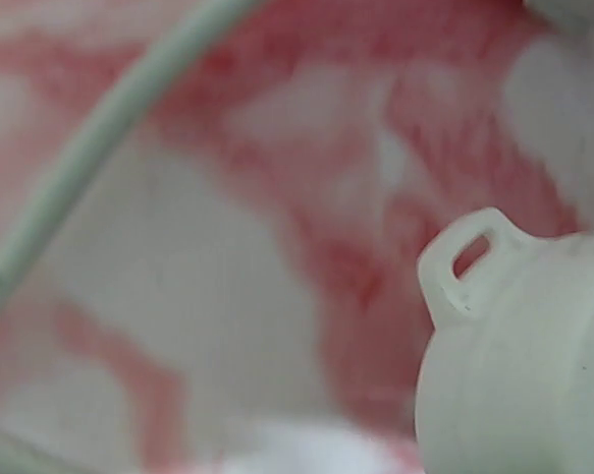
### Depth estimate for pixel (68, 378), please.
112 mm

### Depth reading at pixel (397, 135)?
119 mm

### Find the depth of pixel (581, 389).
66 mm

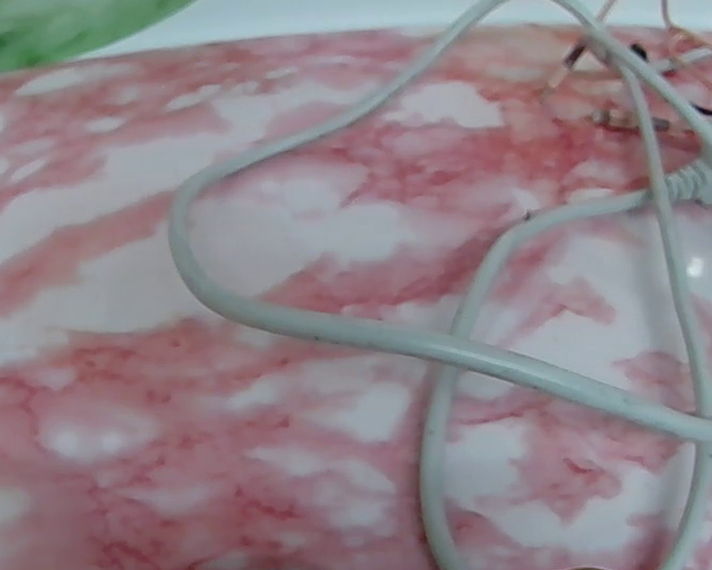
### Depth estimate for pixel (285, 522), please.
187 mm

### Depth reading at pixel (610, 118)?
319 mm

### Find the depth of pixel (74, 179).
294 mm

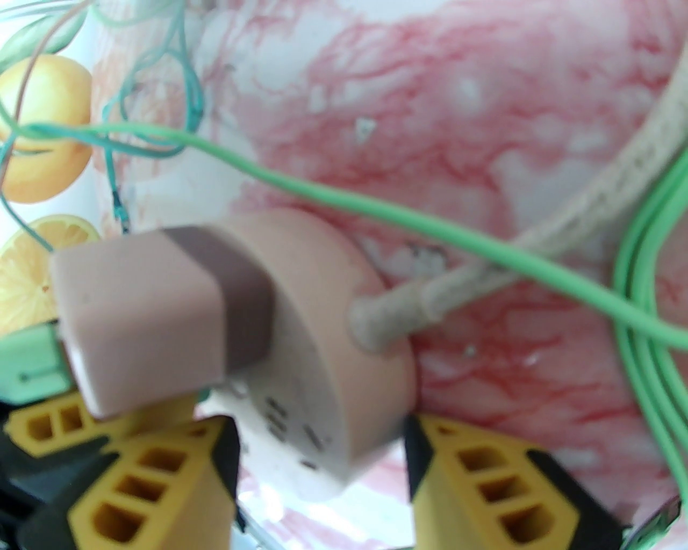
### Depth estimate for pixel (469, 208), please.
70 mm

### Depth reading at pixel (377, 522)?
122 mm

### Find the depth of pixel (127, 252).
75 mm

